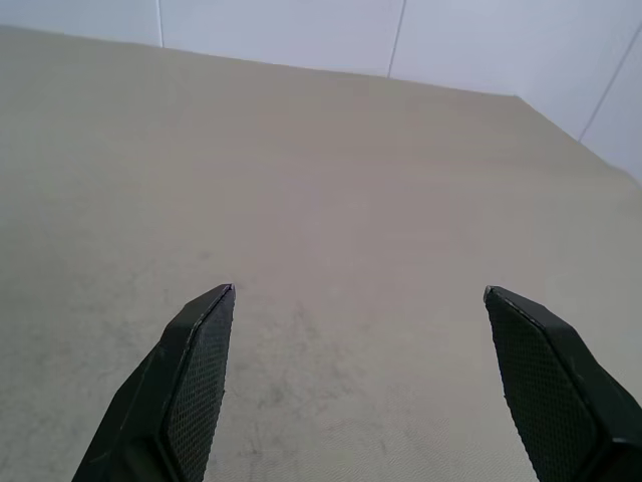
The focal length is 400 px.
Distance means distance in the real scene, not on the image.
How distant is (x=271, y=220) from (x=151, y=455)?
0.226 m

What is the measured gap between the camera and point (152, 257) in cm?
23.3

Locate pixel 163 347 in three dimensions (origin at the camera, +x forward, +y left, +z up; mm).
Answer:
(75, 29, -20)

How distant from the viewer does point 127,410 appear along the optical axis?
65 mm

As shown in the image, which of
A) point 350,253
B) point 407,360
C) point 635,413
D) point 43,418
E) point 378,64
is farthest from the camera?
point 378,64

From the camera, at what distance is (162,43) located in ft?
2.070

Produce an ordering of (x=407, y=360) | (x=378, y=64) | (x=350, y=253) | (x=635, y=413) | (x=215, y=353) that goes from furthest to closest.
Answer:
1. (x=378, y=64)
2. (x=350, y=253)
3. (x=407, y=360)
4. (x=215, y=353)
5. (x=635, y=413)

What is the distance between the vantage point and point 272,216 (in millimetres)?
288

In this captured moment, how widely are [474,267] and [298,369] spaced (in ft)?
0.493

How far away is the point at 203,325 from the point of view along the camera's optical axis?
0.082 meters

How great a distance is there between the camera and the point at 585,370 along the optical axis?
0.232 feet

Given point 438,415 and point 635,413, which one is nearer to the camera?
point 635,413

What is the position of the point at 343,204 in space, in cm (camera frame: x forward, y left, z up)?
(31.8, -2.3, 3.0)

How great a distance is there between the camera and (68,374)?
16.4 cm

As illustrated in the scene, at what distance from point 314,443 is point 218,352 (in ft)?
0.285

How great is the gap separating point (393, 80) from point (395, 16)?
0.340ft

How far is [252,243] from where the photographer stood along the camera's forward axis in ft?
0.844

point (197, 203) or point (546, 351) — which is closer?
point (546, 351)

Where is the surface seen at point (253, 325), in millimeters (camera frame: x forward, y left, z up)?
(198, 31, -42)

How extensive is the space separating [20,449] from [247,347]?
0.294ft

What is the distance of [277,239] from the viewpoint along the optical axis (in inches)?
10.40

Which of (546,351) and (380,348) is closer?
(546,351)

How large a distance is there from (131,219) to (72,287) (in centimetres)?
7.0
